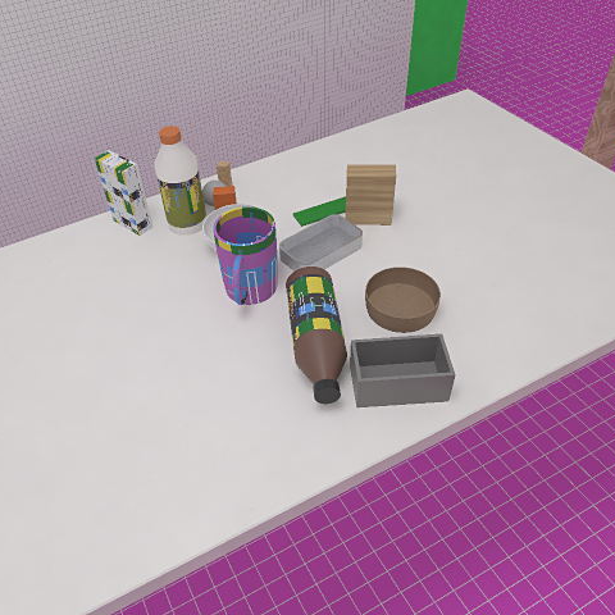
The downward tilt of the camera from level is 46°.
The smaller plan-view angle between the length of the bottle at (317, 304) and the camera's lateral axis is 84°.
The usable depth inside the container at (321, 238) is 2.0 cm.
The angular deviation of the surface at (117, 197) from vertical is 0°.
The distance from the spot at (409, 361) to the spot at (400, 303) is 10.4 cm.
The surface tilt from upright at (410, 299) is 90°.
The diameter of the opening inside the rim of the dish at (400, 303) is 9.3 cm.
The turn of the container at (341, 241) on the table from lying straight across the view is 39°.
